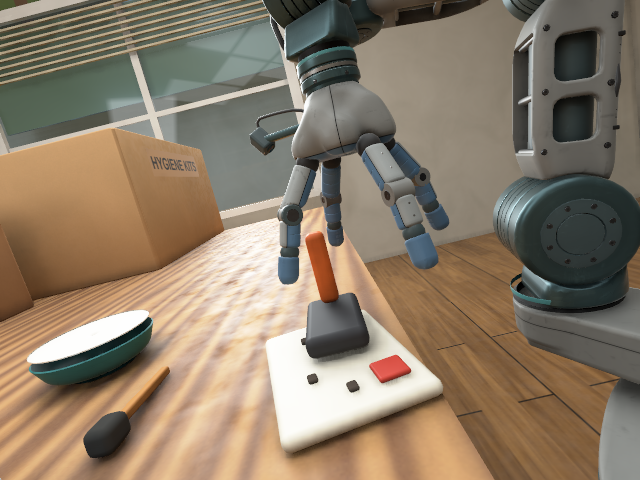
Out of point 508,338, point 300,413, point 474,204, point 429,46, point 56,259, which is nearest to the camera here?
point 300,413

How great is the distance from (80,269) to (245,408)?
3.905 feet

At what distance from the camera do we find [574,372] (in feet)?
4.279

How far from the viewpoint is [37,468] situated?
299 mm

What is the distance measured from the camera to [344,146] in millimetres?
305

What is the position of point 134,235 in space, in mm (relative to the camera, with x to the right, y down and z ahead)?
(-643, -16, 1197)

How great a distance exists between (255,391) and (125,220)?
3.504 feet

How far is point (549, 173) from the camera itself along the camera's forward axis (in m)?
0.346

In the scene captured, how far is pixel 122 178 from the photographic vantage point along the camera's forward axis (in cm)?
116.2

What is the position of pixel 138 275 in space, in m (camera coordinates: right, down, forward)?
(-0.640, 0.125, 1.218)

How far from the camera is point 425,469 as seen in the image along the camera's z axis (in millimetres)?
209

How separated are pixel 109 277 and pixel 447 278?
2.129 m

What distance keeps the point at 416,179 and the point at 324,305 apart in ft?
0.575

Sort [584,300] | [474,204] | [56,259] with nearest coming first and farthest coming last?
1. [584,300]
2. [56,259]
3. [474,204]

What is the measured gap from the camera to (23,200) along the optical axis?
116.8cm

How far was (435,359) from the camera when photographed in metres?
1.595

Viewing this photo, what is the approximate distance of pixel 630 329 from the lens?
313 mm

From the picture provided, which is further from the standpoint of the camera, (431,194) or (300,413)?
(431,194)

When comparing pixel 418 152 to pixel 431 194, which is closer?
pixel 431 194

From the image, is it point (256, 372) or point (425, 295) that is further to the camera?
point (425, 295)

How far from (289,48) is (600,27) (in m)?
0.281

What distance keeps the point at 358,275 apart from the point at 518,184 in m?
0.293

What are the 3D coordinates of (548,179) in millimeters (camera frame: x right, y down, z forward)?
(232, -61, 351)
